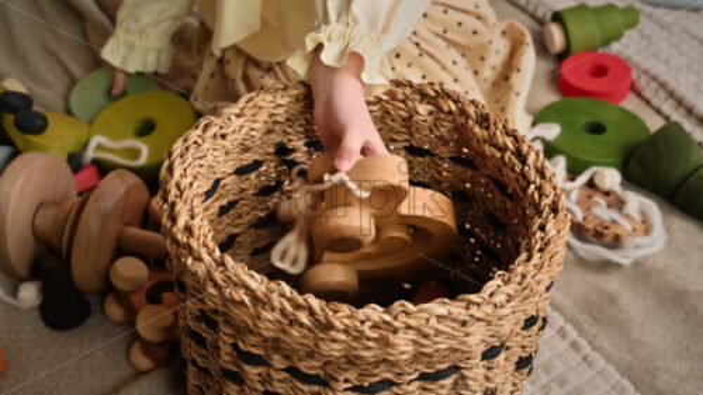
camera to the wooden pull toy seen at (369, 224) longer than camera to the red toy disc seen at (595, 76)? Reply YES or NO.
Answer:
NO
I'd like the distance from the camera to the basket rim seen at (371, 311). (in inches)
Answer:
30.9 in
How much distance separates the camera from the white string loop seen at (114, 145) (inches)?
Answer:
44.1 in
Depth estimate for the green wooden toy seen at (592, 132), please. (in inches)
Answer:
47.8 in
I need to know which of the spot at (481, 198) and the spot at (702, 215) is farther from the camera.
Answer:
the spot at (702, 215)
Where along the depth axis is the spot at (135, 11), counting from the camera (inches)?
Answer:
44.4 in
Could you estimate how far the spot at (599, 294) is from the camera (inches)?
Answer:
42.2 in
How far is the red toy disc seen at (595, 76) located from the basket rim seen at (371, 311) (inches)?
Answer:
23.7 in
